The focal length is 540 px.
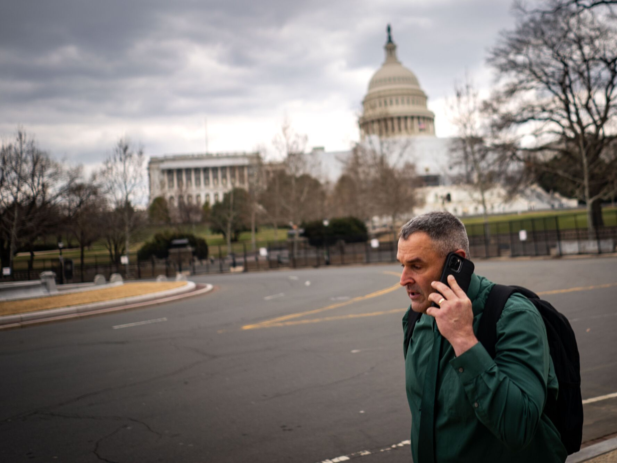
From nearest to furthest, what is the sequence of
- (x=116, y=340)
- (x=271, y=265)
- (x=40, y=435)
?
(x=40, y=435) < (x=116, y=340) < (x=271, y=265)

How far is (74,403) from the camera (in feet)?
21.6

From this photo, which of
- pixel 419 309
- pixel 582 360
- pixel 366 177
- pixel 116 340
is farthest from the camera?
pixel 366 177

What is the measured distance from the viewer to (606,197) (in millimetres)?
36163

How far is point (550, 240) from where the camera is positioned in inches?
1373

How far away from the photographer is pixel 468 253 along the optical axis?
2.33m

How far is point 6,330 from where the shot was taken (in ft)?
45.5

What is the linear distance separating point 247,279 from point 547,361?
2885 cm

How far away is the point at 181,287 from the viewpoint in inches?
862

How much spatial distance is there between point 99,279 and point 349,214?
43.5m

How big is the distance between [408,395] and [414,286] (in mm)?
516

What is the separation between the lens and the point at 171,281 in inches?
1111

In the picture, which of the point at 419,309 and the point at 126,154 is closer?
the point at 419,309

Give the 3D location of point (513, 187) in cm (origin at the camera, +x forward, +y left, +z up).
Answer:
(3929, -1489, 320)

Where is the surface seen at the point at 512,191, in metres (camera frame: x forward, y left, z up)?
(39.26, -14.80, 2.89)

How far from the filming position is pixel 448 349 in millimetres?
2108

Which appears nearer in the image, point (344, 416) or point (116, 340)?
point (344, 416)

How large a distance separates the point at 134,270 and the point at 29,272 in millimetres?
7311

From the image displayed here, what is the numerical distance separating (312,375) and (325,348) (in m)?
1.67

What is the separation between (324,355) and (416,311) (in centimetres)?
651

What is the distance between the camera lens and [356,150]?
58.7 meters

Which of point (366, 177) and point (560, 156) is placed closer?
point (560, 156)

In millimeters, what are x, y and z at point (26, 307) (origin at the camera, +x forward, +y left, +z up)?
(16466, 8589, -2325)
